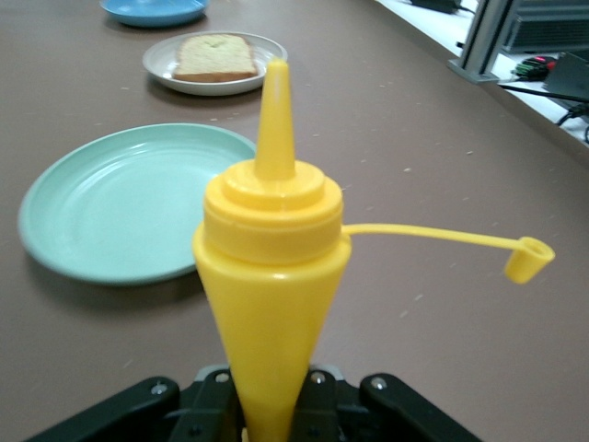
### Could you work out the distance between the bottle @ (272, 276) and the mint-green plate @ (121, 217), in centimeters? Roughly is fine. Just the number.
25

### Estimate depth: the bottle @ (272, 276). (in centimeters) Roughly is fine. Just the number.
9

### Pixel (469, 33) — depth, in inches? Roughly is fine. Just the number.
21

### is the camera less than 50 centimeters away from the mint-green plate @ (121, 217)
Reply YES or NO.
YES

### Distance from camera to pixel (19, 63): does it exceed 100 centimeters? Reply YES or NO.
NO

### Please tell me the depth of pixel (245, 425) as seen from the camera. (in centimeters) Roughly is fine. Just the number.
12

